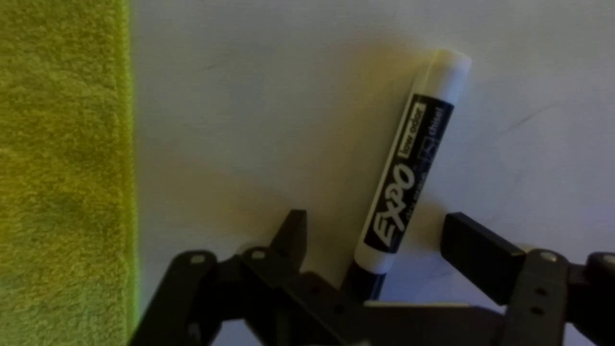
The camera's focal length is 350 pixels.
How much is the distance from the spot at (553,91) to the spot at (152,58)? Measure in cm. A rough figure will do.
17cm
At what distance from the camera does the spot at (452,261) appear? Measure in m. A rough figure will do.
0.15m
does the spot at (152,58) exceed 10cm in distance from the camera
yes
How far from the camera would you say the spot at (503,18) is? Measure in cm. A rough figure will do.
14cm
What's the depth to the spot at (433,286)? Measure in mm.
164mm
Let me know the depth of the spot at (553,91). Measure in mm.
147mm
